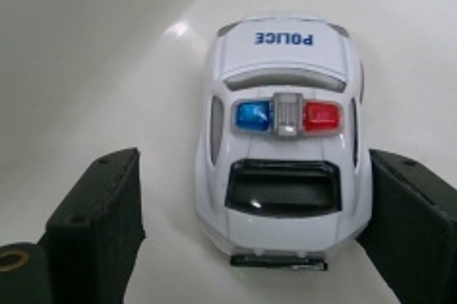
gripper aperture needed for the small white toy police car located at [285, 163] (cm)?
3.4cm
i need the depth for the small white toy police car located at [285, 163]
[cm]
8.4cm
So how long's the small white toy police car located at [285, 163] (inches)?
2.4in
